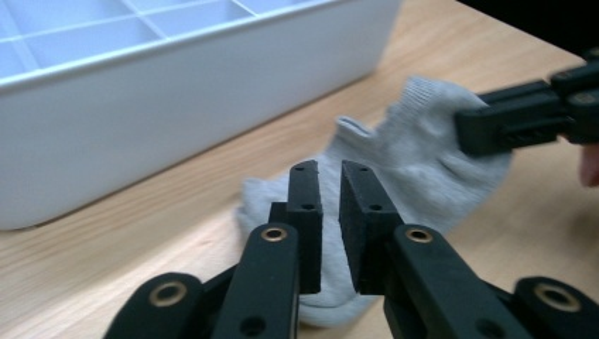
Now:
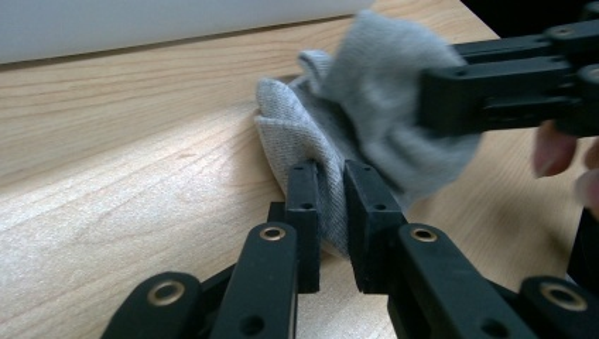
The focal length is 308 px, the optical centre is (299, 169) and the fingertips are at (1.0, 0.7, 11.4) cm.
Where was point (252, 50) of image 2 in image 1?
[262, 141]
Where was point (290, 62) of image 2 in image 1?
[297, 142]
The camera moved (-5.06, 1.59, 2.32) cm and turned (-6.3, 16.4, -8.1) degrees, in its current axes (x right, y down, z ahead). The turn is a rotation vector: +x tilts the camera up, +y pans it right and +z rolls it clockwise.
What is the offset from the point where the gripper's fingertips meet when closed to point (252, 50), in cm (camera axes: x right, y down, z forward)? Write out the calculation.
Same point in image 1: (262, 141)
Lens distortion: small
Without the rotation = (262, 141) rotated by (6.3, -16.4, 8.1) degrees = (173, 90)
Parallax in x = 173 - 252 = -79 px
Pixels from centre = 173 - 299 = -126 px
Depth = (focal length · move right - pixels from centre · move ahead) / parallax = (308 · (-5.06) - (-126) · 2.32) / (-79) = (-1558.48 - (-292.32)) / (-79) = -1266.16 / (-79) = 16.0 cm
Right of the camera = (x - centre x) · depth / focal length = (252 - 299) · 16.0 / 308 = -2.4 cm
Down from the camera = (y - centre y) · depth / focal length = (50 - 169) · 16.0 / 308 = -6.2 cm
From the fingertips = (right, down, depth) - fingertips = (-2.4, -6.2, 16.0) - (1.0, 0.7, 11.4) = (-3.4, -6.9, 4.6) cm
Between the fingers? no
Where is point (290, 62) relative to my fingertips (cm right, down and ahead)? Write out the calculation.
Same point in image 1: (297, 142)
Lens distortion: small
Without the rotation = (297, 142) rotated by (6.3, -16.4, 8.1) degrees = (212, 99)
Parallax in x = 212 - 290 = -78 px
Pixels from centre = 212 - 299 = -87 px
Depth = (focal length · move right - pixels from centre · move ahead) / parallax = (308 · (-5.06) - (-87) · 2.32) / (-78) = (-1558.48 - (-201.84)) / (-78) = -1356.64 / (-78) = 17.4 cm
Right of the camera = (x - centre x) · depth / focal length = (290 - 299) · 17.4 / 308 = -0.5 cm
Down from the camera = (y - centre y) · depth / focal length = (62 - 169) · 17.4 / 308 = -6.0 cm
From the fingertips = (right, down, depth) - fingertips = (-0.5, -6.0, 17.4) - (1.0, 0.7, 11.4) = (-1.5, -6.7, 6.0) cm
Between the fingers? no
